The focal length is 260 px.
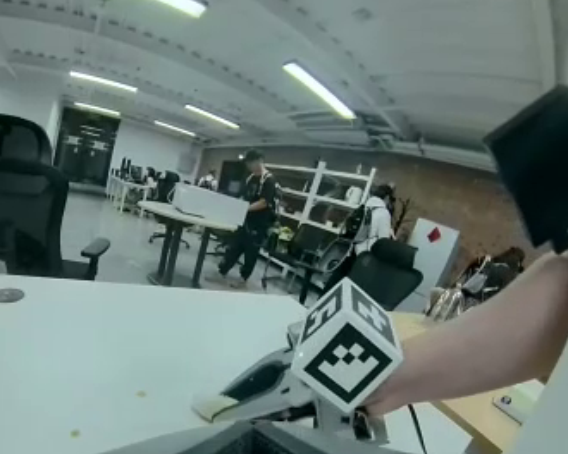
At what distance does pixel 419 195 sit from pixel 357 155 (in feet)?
4.252

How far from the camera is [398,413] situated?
1.172 ft

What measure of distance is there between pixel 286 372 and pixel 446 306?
111.2cm

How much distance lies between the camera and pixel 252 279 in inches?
136.36

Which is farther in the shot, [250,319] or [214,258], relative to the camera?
[214,258]

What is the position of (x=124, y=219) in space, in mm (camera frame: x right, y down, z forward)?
(-3093, -280, 4642)

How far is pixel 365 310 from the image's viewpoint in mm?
201

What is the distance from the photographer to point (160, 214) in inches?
80.79

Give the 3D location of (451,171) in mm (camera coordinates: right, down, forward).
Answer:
(2314, -859, 3479)

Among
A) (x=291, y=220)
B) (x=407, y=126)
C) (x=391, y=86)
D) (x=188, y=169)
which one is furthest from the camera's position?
(x=188, y=169)

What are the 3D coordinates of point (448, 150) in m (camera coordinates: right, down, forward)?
(2.176, -1.096, 3.344)

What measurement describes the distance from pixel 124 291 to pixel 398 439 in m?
0.559

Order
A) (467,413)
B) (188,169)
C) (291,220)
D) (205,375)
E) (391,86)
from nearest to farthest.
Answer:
1. (205,375)
2. (467,413)
3. (391,86)
4. (291,220)
5. (188,169)

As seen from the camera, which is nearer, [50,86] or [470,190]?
[470,190]

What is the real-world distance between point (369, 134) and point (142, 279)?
3.757 meters

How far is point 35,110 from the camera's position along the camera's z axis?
3817 mm

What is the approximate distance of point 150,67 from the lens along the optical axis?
153.63 inches

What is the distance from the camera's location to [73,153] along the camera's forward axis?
483.4 centimetres

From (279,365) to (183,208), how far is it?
7.372 ft

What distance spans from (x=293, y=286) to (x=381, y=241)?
2.154 m

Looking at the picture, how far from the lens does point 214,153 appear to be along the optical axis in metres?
5.528

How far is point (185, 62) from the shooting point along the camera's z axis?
3457mm

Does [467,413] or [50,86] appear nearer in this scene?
[467,413]
